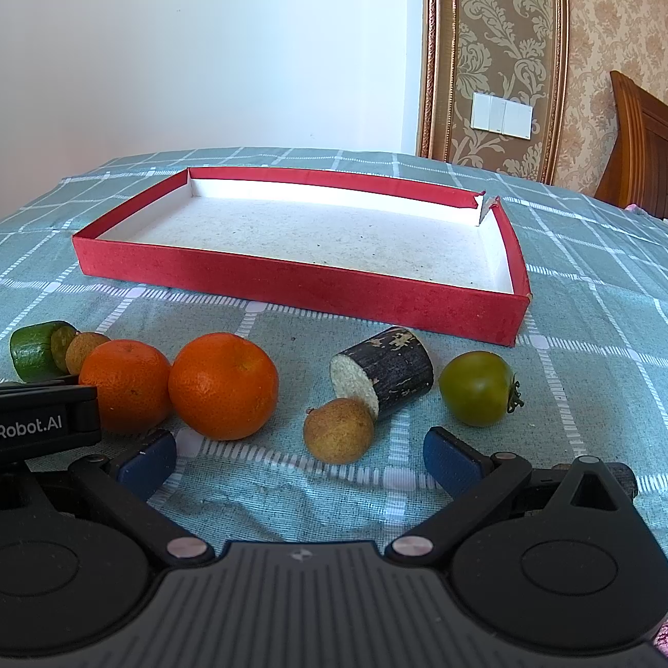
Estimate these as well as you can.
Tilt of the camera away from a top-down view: 51 deg
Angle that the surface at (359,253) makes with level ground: 2 deg
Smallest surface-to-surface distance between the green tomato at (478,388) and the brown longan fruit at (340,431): 0.039 metres
